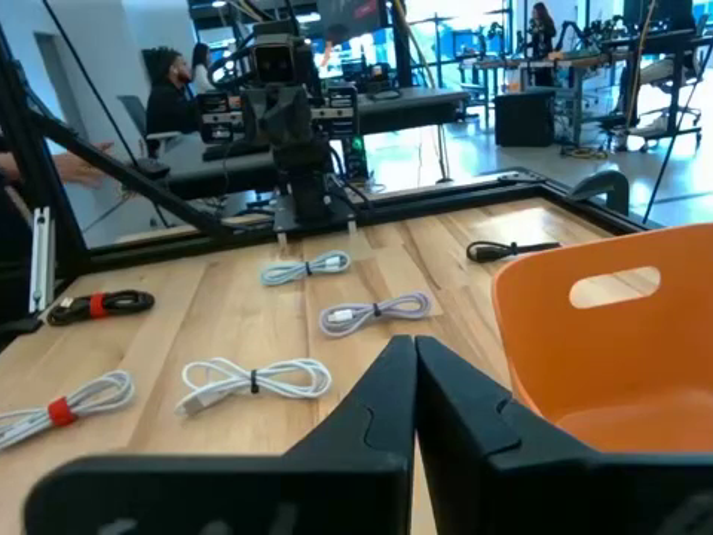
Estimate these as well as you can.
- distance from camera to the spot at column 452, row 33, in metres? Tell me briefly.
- The camera sees the spot at column 452, row 33 at a depth of 5.238 metres.
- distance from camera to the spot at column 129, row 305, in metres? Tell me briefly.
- The camera sees the spot at column 129, row 305 at a depth of 0.583 metres.
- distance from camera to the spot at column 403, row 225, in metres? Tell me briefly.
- The camera sees the spot at column 403, row 225 at a depth of 0.730 metres.
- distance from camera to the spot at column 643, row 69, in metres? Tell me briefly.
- The camera sees the spot at column 643, row 69 at a depth of 4.799 metres.
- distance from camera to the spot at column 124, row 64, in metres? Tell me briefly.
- The camera sees the spot at column 124, row 64 at a depth of 4.487 metres.
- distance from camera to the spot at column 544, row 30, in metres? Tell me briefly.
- The camera sees the spot at column 544, row 30 at a depth of 5.022 metres.
